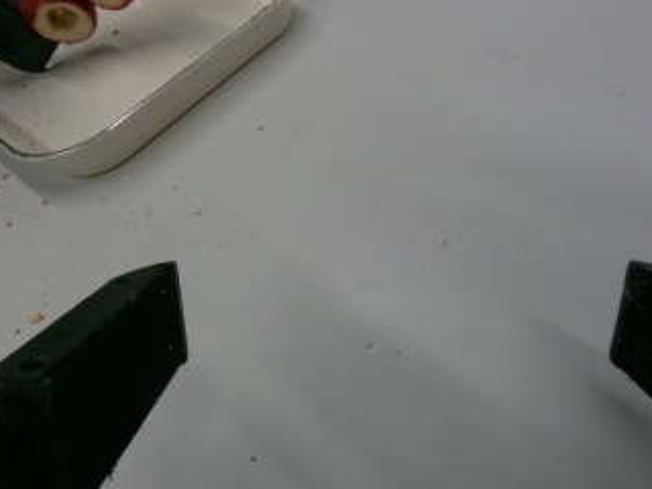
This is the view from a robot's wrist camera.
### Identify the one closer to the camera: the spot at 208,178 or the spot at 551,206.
spot at 551,206

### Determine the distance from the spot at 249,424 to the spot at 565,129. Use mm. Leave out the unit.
136

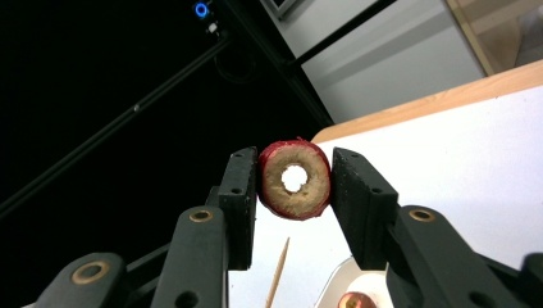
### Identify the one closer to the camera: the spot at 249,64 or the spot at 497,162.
spot at 497,162

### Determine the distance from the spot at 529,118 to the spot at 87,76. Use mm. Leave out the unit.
1453

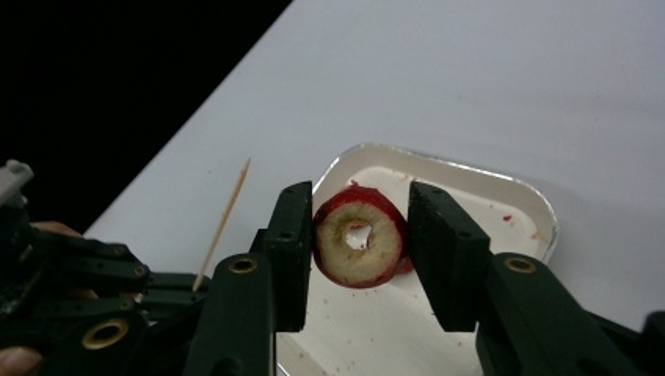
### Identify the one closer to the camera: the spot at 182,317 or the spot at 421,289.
spot at 182,317

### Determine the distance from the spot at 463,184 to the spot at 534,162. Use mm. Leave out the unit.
41

